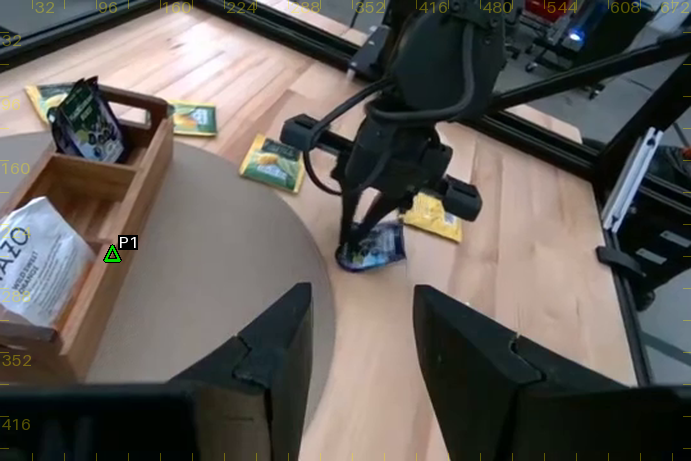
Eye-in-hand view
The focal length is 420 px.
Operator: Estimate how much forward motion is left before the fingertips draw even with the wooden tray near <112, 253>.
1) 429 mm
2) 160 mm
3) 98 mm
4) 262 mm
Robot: 2
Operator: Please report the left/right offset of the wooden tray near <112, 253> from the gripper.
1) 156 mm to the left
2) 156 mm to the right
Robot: 1
